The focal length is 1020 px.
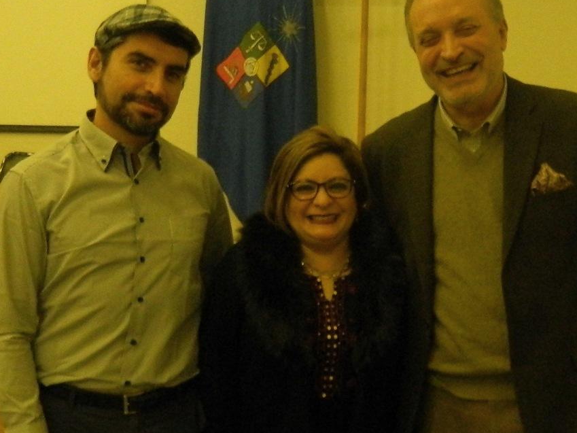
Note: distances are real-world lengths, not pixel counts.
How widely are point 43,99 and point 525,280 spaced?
15.2ft

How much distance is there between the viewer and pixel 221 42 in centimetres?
527

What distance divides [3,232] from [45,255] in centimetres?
8

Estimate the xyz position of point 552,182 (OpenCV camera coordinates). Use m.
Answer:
(0.43, -0.06, 1.64)

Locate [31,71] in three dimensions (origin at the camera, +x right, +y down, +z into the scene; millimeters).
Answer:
(-1424, -801, 5840)

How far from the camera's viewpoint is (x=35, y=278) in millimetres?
1716

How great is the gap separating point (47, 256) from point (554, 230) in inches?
33.0

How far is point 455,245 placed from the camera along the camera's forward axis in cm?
172

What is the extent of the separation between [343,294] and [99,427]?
0.47 m

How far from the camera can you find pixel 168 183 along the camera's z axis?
71.2 inches

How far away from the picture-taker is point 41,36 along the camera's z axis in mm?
5805

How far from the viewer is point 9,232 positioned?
169 centimetres

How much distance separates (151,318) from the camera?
5.79ft

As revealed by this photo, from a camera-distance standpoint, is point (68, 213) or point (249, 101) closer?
point (68, 213)

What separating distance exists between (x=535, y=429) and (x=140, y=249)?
0.72 meters

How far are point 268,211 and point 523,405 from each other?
538 mm

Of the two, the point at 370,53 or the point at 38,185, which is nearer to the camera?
the point at 38,185

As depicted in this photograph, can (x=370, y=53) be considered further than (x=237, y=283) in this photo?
Yes

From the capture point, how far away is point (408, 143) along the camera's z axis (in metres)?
1.77

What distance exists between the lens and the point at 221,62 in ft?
17.3

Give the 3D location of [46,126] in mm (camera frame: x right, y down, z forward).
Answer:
(-1345, -496, 5836)
